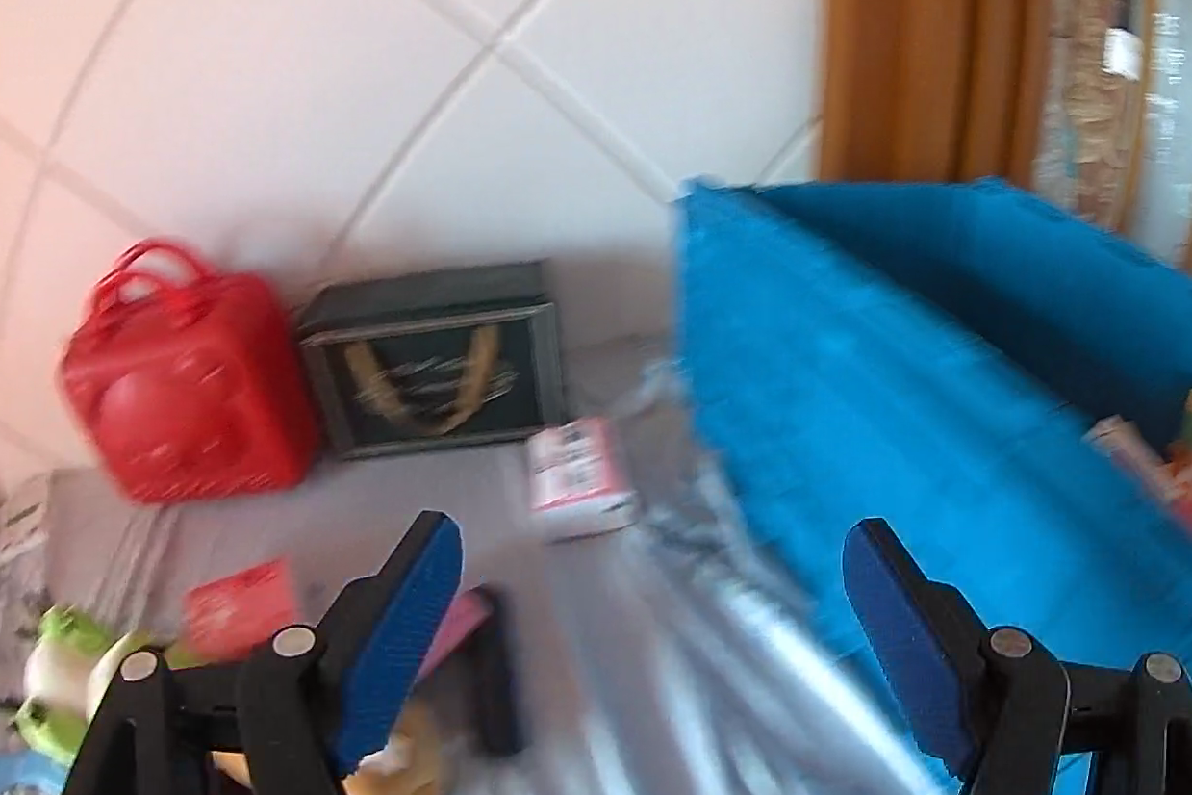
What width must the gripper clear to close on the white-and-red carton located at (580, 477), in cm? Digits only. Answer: 8.7
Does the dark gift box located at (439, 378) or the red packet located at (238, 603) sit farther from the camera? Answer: dark gift box
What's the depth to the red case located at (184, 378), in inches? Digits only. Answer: 16.8
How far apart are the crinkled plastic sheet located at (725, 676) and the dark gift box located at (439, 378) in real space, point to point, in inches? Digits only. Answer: 15.5
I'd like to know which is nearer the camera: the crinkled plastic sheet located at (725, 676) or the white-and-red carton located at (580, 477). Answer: crinkled plastic sheet
